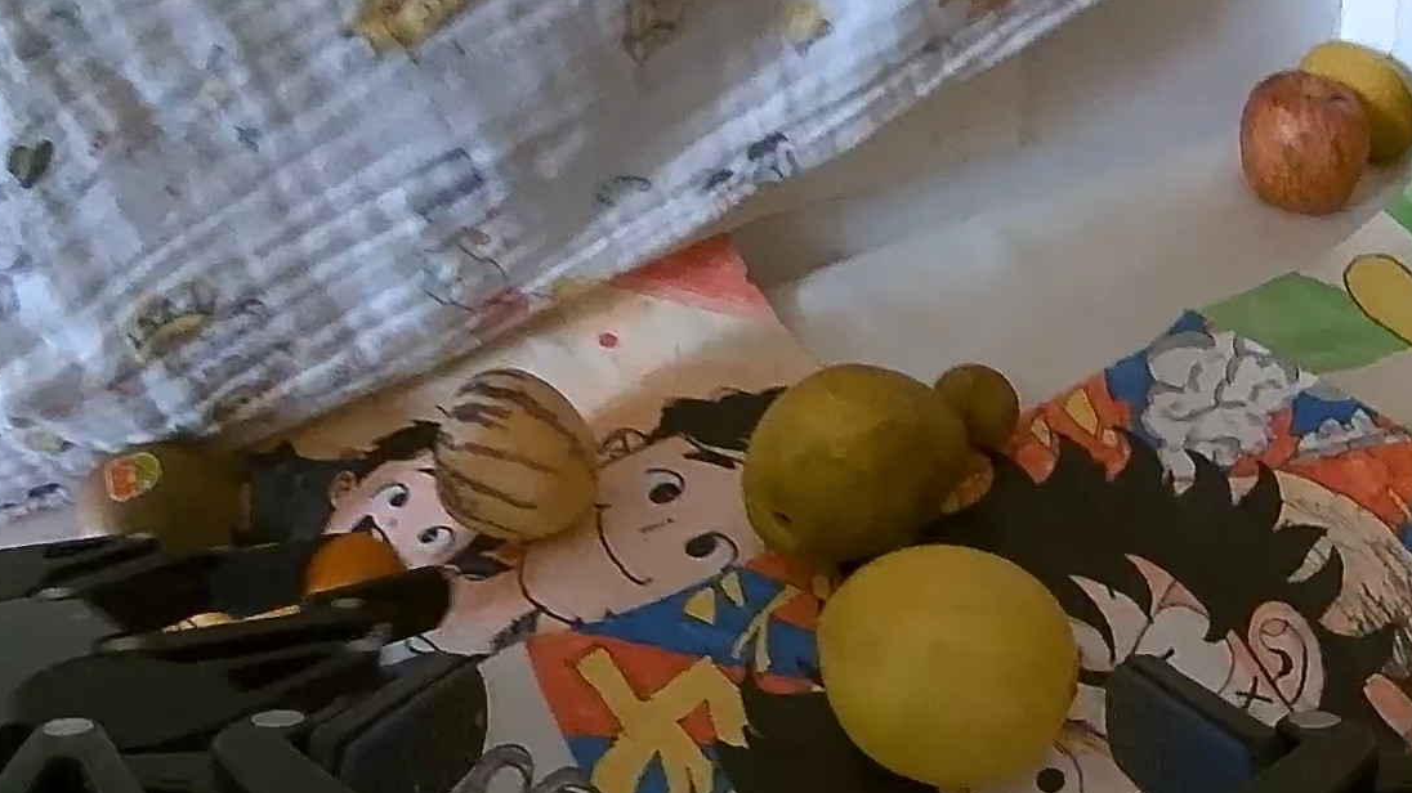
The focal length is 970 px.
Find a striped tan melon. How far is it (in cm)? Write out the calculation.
Location: (515, 465)
Endpoints: (515, 370), (515, 540)
Size in pixels = 540 - 370 = 170 px
Physical size ≈ 5.2 cm
Depth = focal length * physical size / size in pixels = 970 * 5.2 / 170 = 29.7 cm
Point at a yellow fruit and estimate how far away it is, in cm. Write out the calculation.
Location: (946, 650)
Endpoints: (821, 666), (1077, 666)
Size in pixels = 1077 - 821 = 256 px
Physical size ≈ 5.9 cm
Depth = focal length * physical size / size in pixels = 970 * 5.9 / 256 = 22.4 cm
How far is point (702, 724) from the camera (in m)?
0.24
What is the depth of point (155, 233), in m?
0.25
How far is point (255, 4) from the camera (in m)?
0.22
